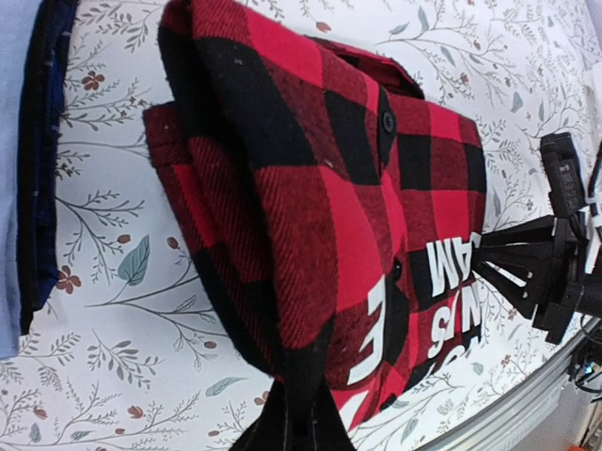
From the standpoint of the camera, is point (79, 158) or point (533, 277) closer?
point (79, 158)

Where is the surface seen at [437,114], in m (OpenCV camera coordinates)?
(0.104, -0.079, 0.214)

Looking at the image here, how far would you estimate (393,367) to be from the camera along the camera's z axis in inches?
6.83

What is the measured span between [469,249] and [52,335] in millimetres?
314

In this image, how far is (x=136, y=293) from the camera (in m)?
0.179

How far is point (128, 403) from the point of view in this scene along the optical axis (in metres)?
0.178

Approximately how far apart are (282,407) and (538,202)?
0.370m

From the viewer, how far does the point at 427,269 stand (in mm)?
198

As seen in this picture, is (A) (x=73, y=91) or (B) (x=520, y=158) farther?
(B) (x=520, y=158)

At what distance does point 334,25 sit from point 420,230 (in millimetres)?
161

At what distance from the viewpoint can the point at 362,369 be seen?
0.100m

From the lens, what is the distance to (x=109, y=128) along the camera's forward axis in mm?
167

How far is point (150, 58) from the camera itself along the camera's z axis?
0.561 feet

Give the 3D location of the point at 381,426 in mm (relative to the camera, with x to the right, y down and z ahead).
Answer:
(77, 189, 247)

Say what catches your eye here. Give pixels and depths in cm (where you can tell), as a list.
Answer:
- navy garment (42,170): 14.5 cm
- blue shirt (14,141)
- fabric (310,188): 7.2 cm

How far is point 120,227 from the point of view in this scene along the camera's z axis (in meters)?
0.174

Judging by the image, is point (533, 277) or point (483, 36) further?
point (483, 36)

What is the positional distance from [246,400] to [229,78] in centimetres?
21.5
